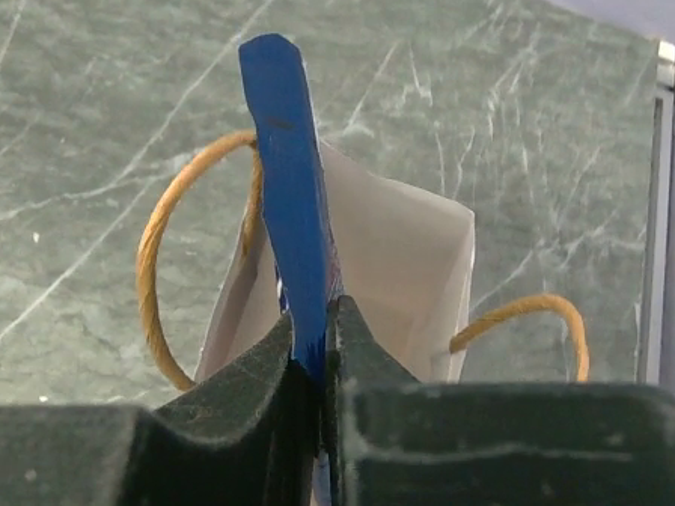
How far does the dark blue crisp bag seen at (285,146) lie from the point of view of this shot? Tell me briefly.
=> Somewhere near 14.6 centimeters.
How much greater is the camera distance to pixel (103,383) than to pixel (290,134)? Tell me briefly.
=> Roughly 23.1 centimeters.
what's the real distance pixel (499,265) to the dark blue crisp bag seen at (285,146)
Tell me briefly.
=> roughly 33.2 centimeters
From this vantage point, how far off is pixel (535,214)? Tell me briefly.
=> Maybe 46.5 centimeters.
